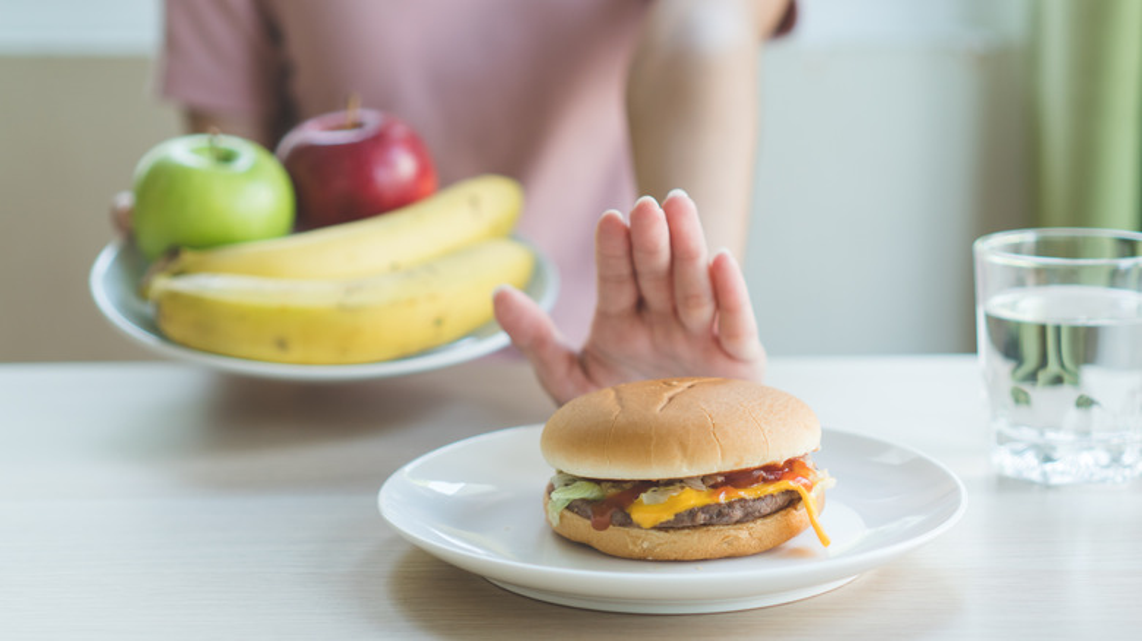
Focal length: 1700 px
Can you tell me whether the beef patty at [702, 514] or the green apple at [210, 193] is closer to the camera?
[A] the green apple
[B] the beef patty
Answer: B
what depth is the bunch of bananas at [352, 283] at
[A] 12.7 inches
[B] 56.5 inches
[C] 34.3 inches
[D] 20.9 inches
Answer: C
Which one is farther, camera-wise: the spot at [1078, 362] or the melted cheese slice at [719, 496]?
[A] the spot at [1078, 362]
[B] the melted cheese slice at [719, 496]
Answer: A
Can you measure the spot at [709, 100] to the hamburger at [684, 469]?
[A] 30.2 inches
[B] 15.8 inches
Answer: B
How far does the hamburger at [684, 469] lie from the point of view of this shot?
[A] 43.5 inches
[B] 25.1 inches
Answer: B
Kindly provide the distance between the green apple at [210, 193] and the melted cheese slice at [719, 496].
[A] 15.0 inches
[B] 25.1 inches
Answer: A
